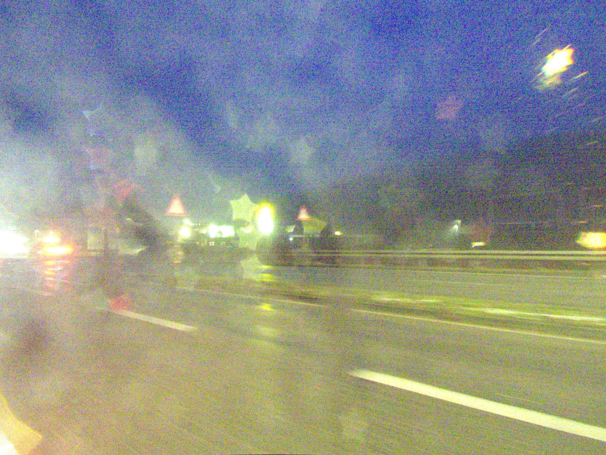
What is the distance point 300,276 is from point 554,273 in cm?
871

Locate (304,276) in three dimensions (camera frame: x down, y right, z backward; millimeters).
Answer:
(1721, 28, -13721)

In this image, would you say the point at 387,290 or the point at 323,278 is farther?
the point at 323,278

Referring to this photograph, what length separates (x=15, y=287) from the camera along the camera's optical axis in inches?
422

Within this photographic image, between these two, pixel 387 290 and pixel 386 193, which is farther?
pixel 386 193

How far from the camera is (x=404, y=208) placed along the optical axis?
4275cm

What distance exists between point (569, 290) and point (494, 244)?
32.5 ft

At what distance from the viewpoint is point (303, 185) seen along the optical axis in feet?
65.0

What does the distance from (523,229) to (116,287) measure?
17.9 m

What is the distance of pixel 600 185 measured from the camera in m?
53.7

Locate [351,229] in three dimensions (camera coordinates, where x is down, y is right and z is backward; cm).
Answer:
(34, 799, -6397)

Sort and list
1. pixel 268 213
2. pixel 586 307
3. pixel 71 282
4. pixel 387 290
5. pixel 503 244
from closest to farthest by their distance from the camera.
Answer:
pixel 586 307 → pixel 387 290 → pixel 71 282 → pixel 503 244 → pixel 268 213

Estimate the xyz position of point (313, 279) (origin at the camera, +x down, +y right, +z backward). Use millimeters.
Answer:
(1690, 315, -12772)

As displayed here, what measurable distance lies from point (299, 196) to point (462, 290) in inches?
448

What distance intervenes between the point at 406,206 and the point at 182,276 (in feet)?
112

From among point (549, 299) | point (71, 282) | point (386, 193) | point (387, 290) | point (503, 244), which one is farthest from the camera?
point (386, 193)

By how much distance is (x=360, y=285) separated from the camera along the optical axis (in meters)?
10.9

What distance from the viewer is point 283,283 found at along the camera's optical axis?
34.9 feet

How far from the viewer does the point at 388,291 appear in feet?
28.5

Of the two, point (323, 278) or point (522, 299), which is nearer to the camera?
point (522, 299)

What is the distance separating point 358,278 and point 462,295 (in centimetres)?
459

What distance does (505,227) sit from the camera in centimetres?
1974

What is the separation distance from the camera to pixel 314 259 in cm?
2370
